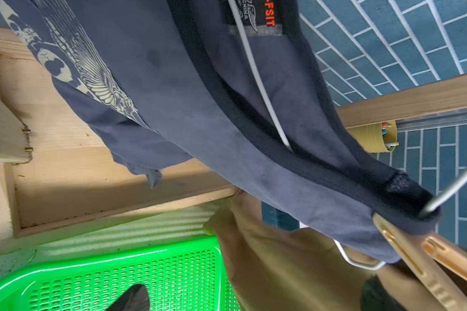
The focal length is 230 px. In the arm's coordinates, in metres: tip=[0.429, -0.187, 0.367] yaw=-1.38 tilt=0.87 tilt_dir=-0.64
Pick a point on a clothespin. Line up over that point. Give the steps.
Clothespin: at (430, 263)
Spot straight below the gripper: (103, 206)
Offset right in the image ≈ 0.091 m
Offset up in the image ≈ -0.002 m
Image right, in the arm's axes = (cos(yaw), sin(yaw)) = (cos(-1.38), sin(-1.38)) = (0.190, -0.982)
Image up, in the arm's axes = (-sin(yaw), cos(yaw)) = (0.982, 0.190)
Move = offset right × image right + offset up × image up = 0.091 × (0.190, -0.982) + (-0.002) × (0.982, 0.190) = (0.015, -0.090) m
New position = tip + move = (0.429, -0.187) + (0.015, -0.090) = (0.444, -0.277) m
Length of the move = √(0.015² + (-0.090)²) = 0.091 m
Already lined up (within 0.02 m)? 0.091 ≥ 0.02, so no
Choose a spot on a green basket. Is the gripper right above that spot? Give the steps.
Green basket: at (54, 292)
Spot straight below the gripper: (103, 206)
Offset right in the image ≈ -0.053 m
Offset up in the image ≈ -0.105 m
Image right, in the arm's axes = (cos(yaw), sin(yaw)) = (cos(-1.38), sin(-1.38)) = (0.190, -0.982)
Image up, in the arm's axes = (-sin(yaw), cos(yaw)) = (0.982, 0.190)
Move = offset right × image right + offset up × image up = -0.053 × (0.190, -0.982) + (-0.105) × (0.982, 0.190) = (-0.113, 0.032) m
New position = tip + move = (0.429, -0.187) + (-0.113, 0.032) = (0.316, -0.155) m
Length of the move = √((-0.113)² + 0.032²) = 0.117 m
Lined up (within 0.02 m)? 0.117 ≥ 0.02, so no
